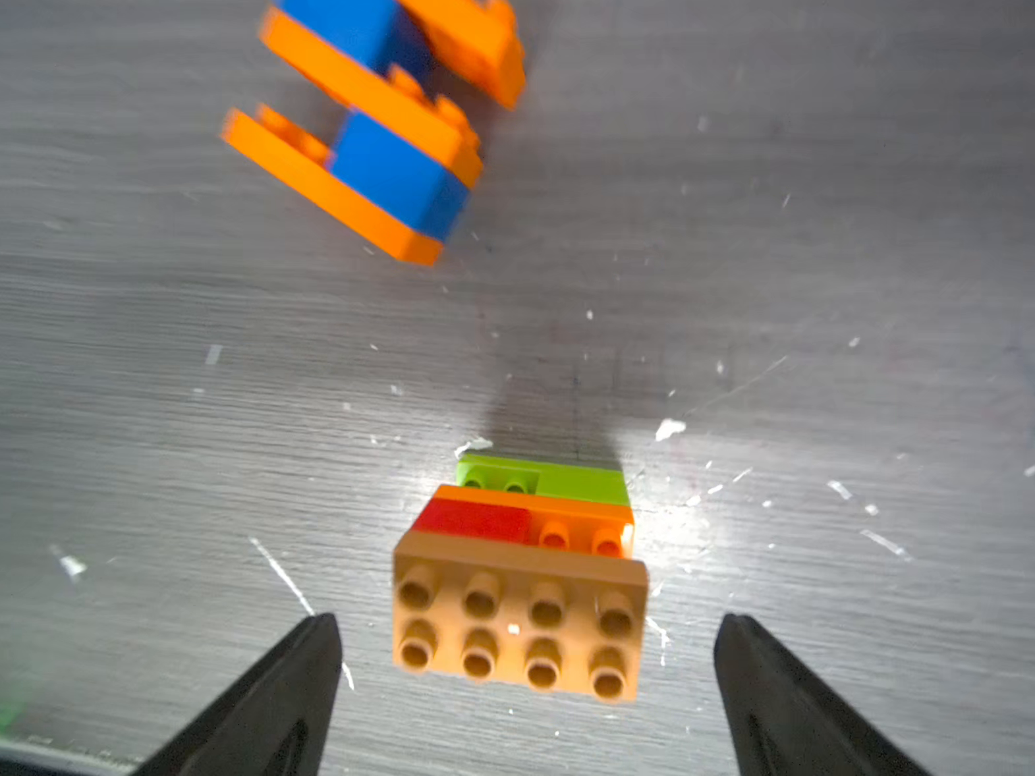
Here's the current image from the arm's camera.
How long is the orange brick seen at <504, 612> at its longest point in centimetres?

roughly 5.9 cm

